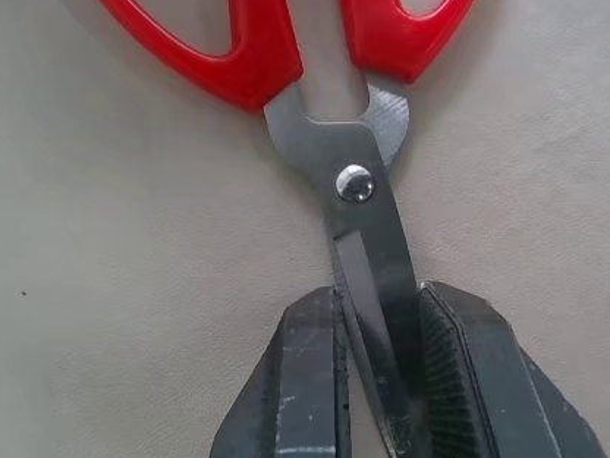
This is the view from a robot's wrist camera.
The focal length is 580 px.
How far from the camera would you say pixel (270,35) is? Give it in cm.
Close to 10.1 cm.
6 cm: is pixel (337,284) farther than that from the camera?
yep
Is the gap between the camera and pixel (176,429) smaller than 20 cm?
yep
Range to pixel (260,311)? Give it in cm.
Around 10.3 cm.
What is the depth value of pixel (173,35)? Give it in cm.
Roughly 10.3 cm from the viewpoint.
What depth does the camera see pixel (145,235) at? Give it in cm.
Depth: 10.4 cm.
